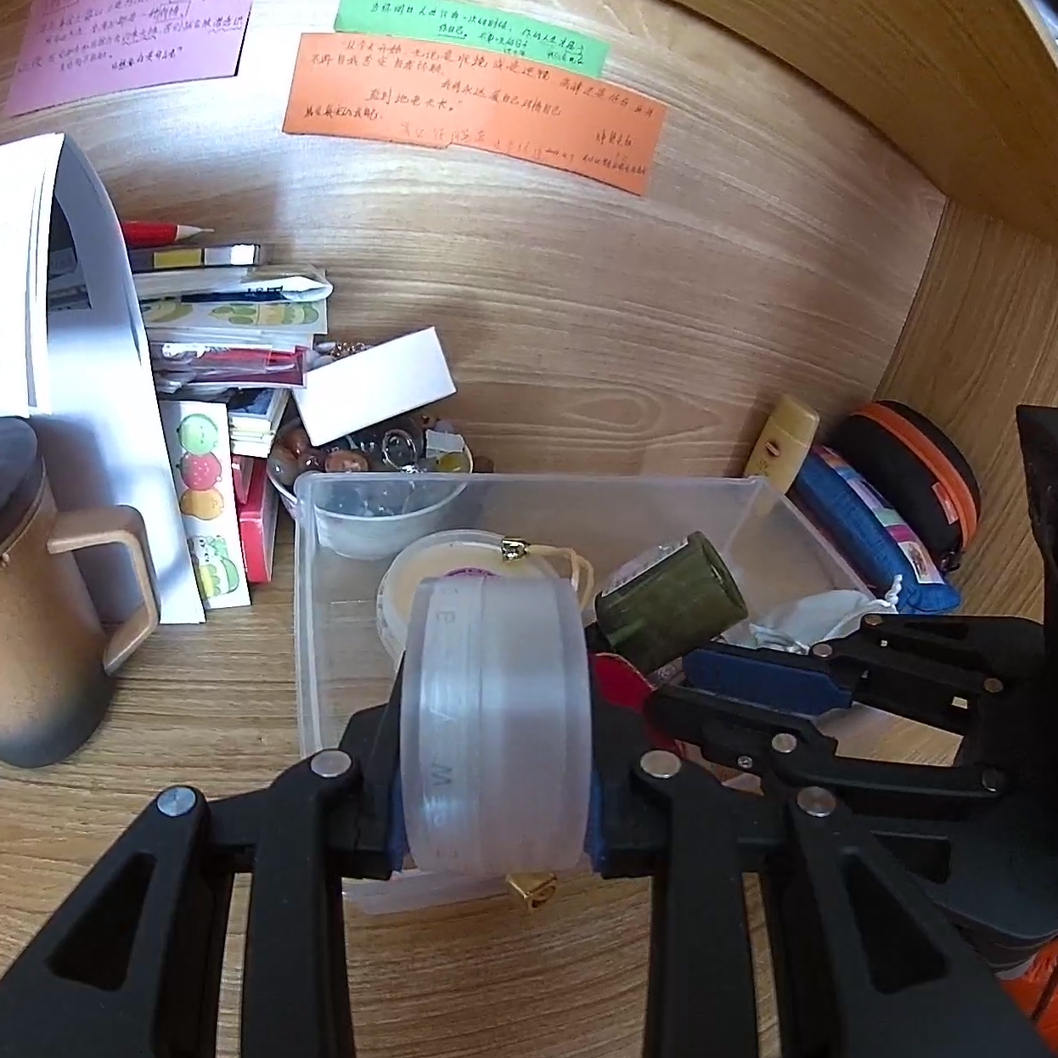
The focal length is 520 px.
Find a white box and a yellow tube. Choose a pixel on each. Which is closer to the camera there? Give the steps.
White box: at (372, 383), depth ~ 22.3 cm
Yellow tube: at (783, 434), depth ~ 36.0 cm
Compare the depths: 22.3 < 36.0
Closer: white box
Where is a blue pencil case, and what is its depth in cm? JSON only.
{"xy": [873, 528], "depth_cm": 31.2}
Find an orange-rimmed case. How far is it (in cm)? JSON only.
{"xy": [914, 469], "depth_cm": 31.3}
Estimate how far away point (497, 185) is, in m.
0.239
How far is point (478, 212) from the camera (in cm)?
24.7
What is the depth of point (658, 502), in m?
0.264
